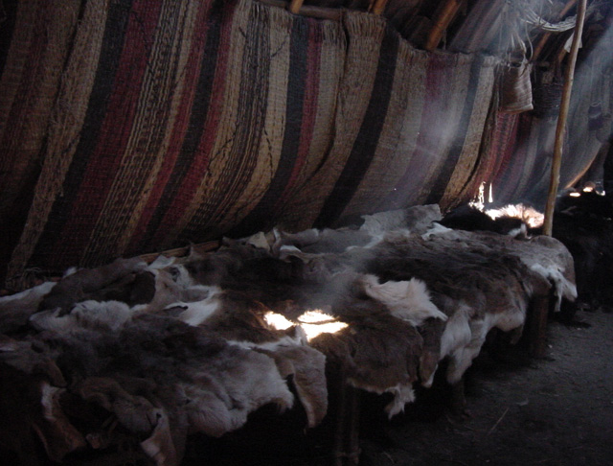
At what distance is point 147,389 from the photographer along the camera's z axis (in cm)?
127

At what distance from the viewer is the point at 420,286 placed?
2.24 m

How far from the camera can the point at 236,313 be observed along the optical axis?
71.2 inches

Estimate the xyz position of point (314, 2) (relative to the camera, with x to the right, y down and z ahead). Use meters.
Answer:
(0.04, -1.22, 2.76)

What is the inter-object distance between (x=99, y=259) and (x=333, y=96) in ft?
4.92

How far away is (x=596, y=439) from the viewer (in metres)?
2.16

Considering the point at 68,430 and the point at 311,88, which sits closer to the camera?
the point at 68,430

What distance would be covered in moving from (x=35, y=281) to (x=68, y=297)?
33 cm

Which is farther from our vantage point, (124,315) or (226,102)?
(226,102)

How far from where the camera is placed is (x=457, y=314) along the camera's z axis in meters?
2.14

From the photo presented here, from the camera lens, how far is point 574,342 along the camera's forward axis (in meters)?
3.33

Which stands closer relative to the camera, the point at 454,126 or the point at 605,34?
the point at 454,126

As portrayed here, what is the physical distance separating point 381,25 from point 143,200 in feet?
5.69

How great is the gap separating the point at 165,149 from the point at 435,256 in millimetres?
1610

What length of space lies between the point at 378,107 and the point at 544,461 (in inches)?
81.4

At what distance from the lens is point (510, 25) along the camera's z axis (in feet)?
12.3

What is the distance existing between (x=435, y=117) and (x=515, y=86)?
79 cm

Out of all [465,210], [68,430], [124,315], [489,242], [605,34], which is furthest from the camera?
[605,34]

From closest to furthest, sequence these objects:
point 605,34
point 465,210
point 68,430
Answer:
1. point 68,430
2. point 465,210
3. point 605,34

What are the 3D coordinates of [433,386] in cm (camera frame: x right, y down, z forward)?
(55, 66, 225)

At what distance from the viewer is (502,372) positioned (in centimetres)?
281

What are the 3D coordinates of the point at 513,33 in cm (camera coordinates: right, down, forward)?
(148, -143, 373)

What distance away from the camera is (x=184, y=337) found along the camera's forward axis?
1.55 m
